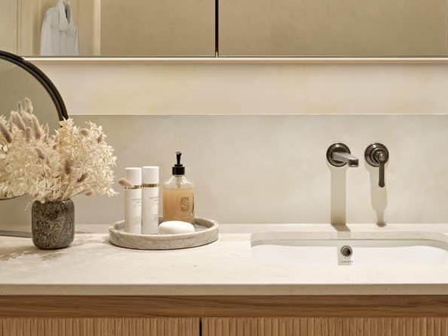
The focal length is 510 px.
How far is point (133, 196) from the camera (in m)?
1.179
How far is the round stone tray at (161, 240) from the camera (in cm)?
112.0
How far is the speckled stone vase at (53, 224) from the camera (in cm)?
110.1
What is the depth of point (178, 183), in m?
1.234
